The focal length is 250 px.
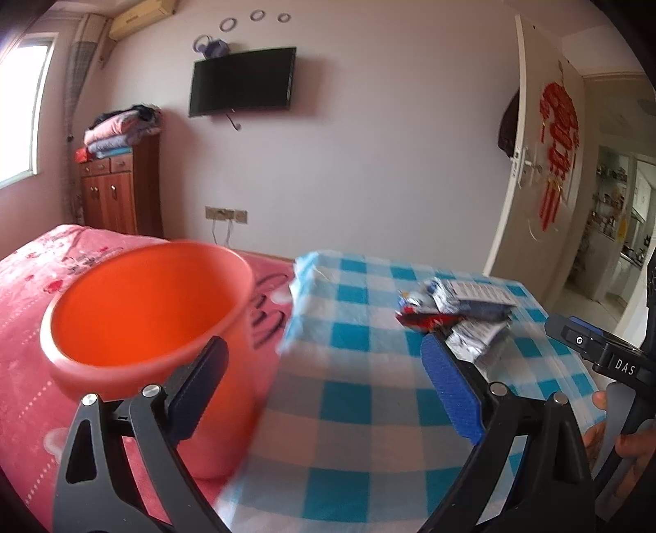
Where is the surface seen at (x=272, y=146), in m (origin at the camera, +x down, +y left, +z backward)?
(-0.742, 0.322, -1.399)

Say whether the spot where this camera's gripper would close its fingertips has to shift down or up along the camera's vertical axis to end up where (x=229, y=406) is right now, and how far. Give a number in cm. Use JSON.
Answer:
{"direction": "down", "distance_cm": 8.0}

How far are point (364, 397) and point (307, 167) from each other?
139.8cm

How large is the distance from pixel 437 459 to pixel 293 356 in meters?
0.211

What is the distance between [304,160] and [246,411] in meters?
1.439

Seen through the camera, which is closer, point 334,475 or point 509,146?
point 334,475

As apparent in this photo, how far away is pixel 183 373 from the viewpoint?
0.247 ft

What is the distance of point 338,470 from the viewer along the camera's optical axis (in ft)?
0.572

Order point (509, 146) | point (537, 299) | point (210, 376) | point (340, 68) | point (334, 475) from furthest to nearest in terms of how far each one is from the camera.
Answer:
point (537, 299) → point (340, 68) → point (509, 146) → point (334, 475) → point (210, 376)

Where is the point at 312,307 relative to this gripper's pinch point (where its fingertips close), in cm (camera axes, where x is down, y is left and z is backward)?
(2.8, 1.8, -26.3)

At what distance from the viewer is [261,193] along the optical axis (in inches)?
60.74

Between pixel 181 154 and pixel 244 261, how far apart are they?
5.830ft

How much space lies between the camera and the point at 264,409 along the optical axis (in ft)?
0.744

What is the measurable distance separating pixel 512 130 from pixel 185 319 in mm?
1637

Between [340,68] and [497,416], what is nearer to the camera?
[497,416]

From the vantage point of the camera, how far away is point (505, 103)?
99.8 centimetres

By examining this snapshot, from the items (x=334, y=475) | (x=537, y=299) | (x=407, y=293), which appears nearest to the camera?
(x=334, y=475)

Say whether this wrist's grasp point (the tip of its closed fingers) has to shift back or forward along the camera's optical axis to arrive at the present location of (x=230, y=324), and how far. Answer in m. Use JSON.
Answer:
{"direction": "forward", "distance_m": 0.022}

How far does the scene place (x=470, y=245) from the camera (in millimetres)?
1470

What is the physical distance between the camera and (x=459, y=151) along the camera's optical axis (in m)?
1.224

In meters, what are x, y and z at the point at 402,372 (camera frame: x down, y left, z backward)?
(0.134, -0.099, -0.291)

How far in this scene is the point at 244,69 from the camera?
110.7 cm

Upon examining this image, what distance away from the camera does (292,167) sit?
1.441m

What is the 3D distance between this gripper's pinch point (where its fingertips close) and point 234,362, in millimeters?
85

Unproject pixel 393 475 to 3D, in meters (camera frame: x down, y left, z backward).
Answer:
(0.195, -0.065, -0.168)

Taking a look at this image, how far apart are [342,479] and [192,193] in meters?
1.897

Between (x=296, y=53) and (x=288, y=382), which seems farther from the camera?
(x=296, y=53)
